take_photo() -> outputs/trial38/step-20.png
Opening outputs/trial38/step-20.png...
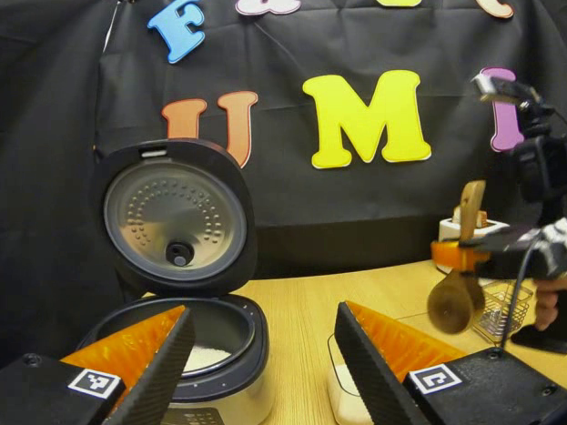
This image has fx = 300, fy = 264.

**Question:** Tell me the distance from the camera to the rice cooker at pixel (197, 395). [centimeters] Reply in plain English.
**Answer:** The camera is separated from the rice cooker at pixel (197, 395) by 18.4 centimeters.

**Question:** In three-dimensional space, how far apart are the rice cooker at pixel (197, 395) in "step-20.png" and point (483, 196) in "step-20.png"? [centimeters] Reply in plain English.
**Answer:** In the real scene, the rice cooker at pixel (197, 395) in "step-20.png" and point (483, 196) in "step-20.png" are separated by 85.2 centimeters, point to point.

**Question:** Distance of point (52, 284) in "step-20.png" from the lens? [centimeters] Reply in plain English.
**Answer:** The depth of point (52, 284) in "step-20.png" is 69.2 centimeters.

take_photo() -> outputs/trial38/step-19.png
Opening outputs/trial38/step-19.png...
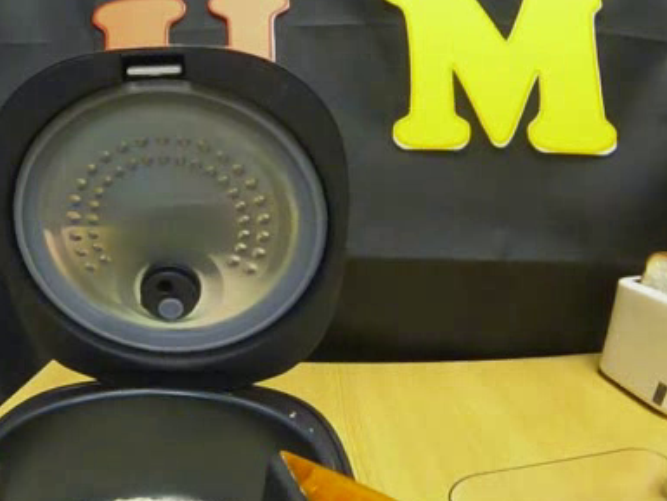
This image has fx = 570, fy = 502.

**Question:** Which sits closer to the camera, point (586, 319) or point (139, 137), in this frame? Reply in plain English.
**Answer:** In this photo, of point (586, 319) and point (139, 137), the one closer to the camera is point (139, 137).

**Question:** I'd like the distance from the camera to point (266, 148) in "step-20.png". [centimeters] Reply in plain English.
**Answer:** Relative to the camera, point (266, 148) in "step-20.png" sits at a depth of 80.0 centimeters.

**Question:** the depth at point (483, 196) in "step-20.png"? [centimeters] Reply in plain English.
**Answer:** The distance from the camera to point (483, 196) in "step-20.png" is 69.4 centimeters.

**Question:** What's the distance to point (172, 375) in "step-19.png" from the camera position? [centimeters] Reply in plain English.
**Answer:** Measured from the camera, point (172, 375) in "step-19.png" is 34.7 centimeters away.

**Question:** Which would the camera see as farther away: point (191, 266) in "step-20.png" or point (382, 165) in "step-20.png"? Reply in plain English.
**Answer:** When point (191, 266) in "step-20.png" and point (382, 165) in "step-20.png" are compared by camera distance, the farther is point (382, 165) in "step-20.png".

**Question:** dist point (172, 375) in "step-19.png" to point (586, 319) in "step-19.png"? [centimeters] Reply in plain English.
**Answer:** Measured in 3D, the distance from point (172, 375) in "step-19.png" to point (586, 319) in "step-19.png" is 68.7 centimeters.

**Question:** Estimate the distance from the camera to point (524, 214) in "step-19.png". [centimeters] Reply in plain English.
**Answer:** Point (524, 214) in "step-19.png" has a depth from the camera of 76.7 centimeters.

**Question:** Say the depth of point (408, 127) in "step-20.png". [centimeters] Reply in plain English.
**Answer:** The distance between the camera and point (408, 127) in "step-20.png" comes out to 70.3 centimeters.

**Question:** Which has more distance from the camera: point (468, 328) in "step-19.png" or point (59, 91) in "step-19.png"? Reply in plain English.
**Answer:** Depth comparison of point (59, 91) in "step-19.png" and point (468, 328) in "step-19.png": the farther is point (468, 328) in "step-19.png".

